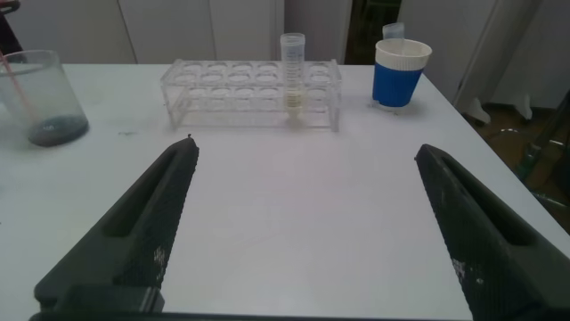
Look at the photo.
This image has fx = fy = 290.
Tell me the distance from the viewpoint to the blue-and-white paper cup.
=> Approximately 393mm
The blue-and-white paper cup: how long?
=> Approximately 100mm
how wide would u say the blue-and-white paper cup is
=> Approximately 65mm
